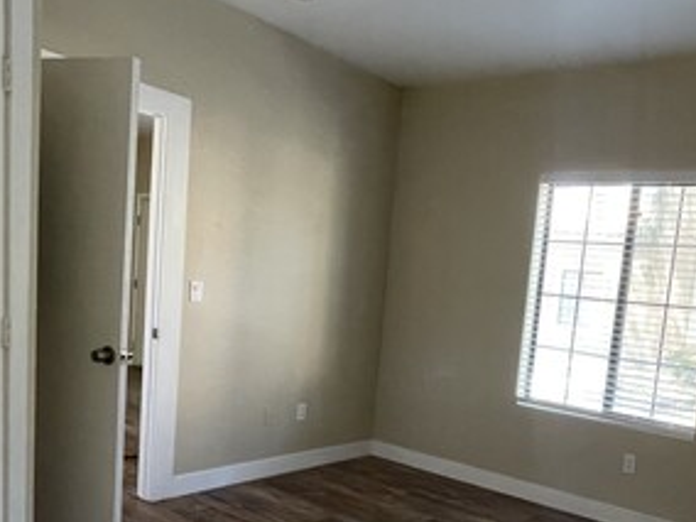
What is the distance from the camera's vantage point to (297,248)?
14.5ft

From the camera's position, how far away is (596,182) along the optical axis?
12.6 ft

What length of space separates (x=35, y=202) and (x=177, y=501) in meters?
1.96

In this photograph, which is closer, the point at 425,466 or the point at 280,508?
the point at 280,508

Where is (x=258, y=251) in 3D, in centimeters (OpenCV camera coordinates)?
(-47, -2, 420)

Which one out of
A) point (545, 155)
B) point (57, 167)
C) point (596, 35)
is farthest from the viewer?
point (545, 155)

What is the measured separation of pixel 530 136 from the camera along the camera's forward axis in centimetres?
417

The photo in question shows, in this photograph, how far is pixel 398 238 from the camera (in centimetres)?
493

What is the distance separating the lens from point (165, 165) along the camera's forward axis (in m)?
3.75

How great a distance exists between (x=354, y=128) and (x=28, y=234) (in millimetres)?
2626

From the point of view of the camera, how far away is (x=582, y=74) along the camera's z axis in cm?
394

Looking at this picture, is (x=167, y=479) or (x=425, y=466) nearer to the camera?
(x=167, y=479)

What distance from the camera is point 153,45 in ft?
12.1

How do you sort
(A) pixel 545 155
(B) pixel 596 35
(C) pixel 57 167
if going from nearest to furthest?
(C) pixel 57 167, (B) pixel 596 35, (A) pixel 545 155

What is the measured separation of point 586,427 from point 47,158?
297 cm

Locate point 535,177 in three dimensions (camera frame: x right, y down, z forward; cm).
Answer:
(119, -51, 412)

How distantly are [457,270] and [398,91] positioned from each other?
135cm

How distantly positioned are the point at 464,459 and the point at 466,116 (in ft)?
7.56

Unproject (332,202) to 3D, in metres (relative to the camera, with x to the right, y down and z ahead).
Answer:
(-0.05, -0.35, 4.58)

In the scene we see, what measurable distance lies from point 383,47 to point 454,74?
54 cm

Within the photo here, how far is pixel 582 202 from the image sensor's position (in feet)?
12.9

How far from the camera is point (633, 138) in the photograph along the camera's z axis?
367 cm

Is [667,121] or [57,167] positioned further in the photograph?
[667,121]
